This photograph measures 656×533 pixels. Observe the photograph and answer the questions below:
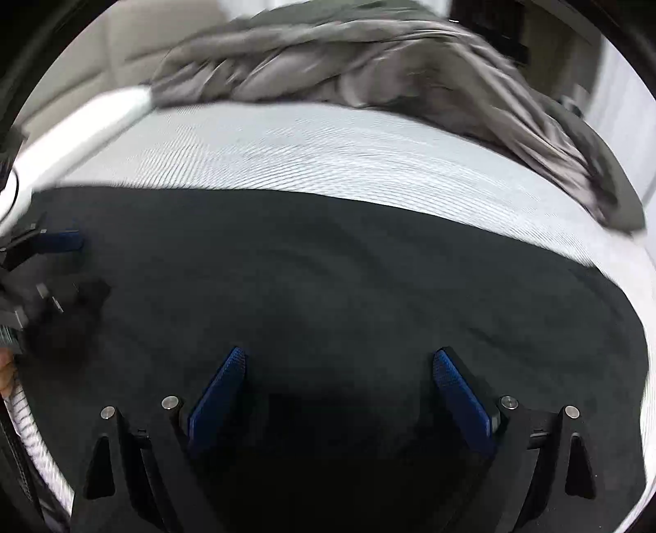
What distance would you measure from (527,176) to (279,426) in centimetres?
59.0

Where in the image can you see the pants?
(328, 267)

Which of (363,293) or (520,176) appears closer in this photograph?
(363,293)

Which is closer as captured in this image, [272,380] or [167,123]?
[272,380]

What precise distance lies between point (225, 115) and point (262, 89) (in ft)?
0.453

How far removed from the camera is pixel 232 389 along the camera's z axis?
9.0cm

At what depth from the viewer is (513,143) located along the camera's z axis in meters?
0.419

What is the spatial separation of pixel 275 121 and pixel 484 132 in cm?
47.6

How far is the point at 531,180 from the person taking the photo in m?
0.379

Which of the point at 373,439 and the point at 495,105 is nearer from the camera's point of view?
the point at 373,439

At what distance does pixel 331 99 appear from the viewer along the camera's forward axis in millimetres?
491

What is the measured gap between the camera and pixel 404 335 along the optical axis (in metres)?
0.120

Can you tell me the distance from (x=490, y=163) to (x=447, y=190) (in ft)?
0.766

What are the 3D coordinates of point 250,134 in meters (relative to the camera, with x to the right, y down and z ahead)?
(-0.134, -0.226, 0.334)

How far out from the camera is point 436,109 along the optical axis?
0.471 metres

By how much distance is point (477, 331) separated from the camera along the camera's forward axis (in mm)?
128

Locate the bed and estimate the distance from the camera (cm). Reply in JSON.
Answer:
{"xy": [328, 152], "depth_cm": 29.2}

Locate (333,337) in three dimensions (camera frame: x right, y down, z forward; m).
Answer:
(-0.001, 0.028, 0.116)

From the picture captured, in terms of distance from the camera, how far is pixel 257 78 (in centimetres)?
43.2
